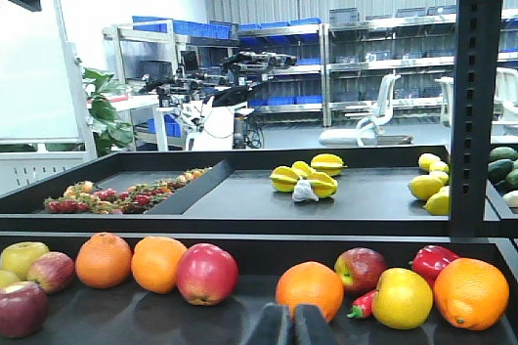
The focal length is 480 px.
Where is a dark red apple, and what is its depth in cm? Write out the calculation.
Position in the image: (206, 269)
Edge pixels: (207, 243), (207, 304)
Size in the image = 304 − 243 = 61 px
True size ≈ 9.3 cm
Distance from the camera = focal length × true size / size in the image = 480 × 9.3 / 61 = 73.2 cm
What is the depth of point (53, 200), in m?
1.314
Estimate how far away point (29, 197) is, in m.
1.307
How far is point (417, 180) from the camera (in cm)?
119.8
